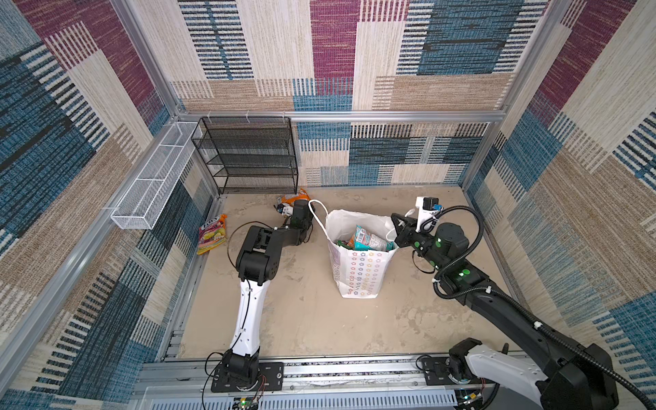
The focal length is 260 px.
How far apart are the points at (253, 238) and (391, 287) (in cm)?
53.1
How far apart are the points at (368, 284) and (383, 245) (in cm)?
13.3
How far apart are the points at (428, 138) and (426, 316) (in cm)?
70.8
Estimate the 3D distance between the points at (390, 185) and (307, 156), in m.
0.437
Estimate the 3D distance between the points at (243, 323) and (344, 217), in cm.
42.1
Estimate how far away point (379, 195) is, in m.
1.228
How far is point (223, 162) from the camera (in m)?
1.114
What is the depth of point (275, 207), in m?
1.042
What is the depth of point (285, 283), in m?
0.932
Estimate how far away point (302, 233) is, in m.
0.888
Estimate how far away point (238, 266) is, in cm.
64.3
